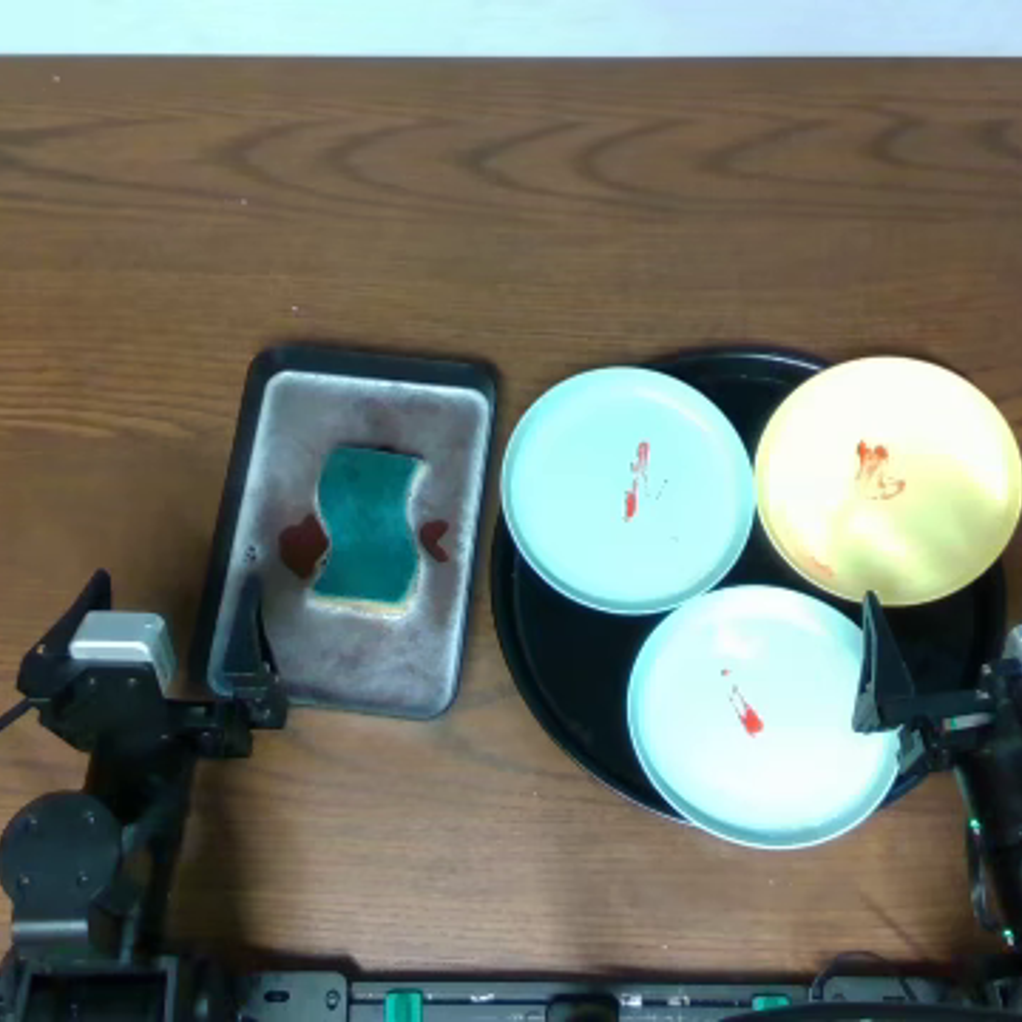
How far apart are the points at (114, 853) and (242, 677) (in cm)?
12.7
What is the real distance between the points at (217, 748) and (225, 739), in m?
0.024
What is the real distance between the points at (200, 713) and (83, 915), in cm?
13.6
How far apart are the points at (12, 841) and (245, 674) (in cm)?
14.7
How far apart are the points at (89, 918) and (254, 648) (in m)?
0.172
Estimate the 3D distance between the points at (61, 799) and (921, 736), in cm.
44.2
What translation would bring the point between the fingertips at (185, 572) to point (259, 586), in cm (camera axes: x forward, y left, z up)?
-1.6, -4.6, -0.7
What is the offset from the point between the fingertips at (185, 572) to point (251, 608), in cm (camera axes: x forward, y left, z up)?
-2.9, -4.3, -1.9
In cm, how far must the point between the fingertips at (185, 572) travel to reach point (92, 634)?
6.5
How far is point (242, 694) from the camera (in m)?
0.709
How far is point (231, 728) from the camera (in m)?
0.687
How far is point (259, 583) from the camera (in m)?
0.739
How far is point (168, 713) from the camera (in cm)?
68.5
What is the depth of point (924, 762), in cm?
71.8
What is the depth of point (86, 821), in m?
0.596
